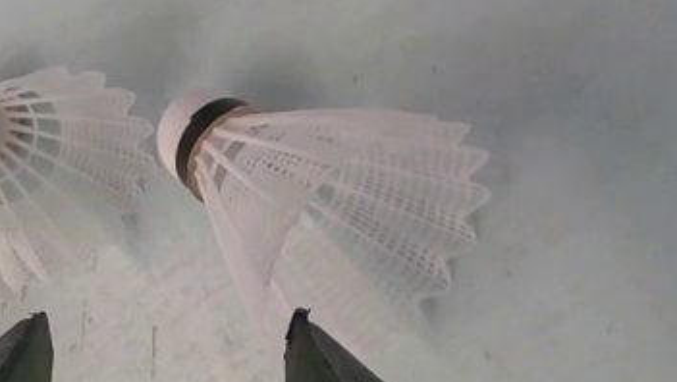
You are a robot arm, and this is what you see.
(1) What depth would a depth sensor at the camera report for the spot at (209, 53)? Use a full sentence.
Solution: The camera is separated from the spot at (209, 53) by 23.2 cm.
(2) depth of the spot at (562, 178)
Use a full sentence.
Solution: The estimated depth of the spot at (562, 178) from the camera is 19.4 cm.
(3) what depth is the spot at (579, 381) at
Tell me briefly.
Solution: The spot at (579, 381) is at a depth of 19.2 cm.
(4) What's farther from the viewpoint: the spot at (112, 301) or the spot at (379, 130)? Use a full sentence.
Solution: In terms of distance to the camera, between the spot at (112, 301) and the spot at (379, 130) the larger belongs to the spot at (112, 301).
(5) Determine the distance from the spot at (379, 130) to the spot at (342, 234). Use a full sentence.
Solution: Between the spot at (379, 130) and the spot at (342, 234), the distance is 2.9 cm.
